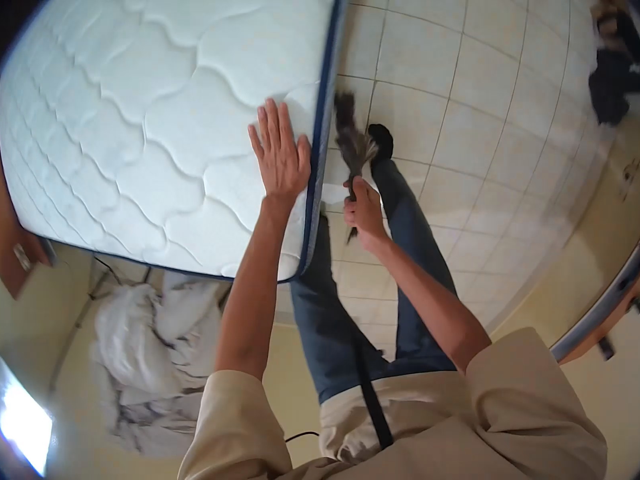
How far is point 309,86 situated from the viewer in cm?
34.7

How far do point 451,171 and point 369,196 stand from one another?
2.542 ft

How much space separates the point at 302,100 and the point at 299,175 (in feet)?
0.432

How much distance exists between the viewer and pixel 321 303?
0.625m

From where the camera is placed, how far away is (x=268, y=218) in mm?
395

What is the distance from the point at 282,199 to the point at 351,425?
441mm

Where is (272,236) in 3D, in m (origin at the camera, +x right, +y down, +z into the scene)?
(-0.073, -0.006, 0.377)

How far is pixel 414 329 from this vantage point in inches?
16.81

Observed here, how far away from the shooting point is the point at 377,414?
0.329m

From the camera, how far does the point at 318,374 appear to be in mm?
489

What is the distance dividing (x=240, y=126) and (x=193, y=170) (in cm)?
15.5

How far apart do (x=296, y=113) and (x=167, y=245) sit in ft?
1.672

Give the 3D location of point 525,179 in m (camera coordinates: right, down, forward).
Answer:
(1.073, -0.326, 0.930)

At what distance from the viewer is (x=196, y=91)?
354 mm

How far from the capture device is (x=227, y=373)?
22.5 cm

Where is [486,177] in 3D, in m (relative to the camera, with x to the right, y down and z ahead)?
(0.809, -0.312, 0.977)

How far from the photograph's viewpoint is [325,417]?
1.383ft
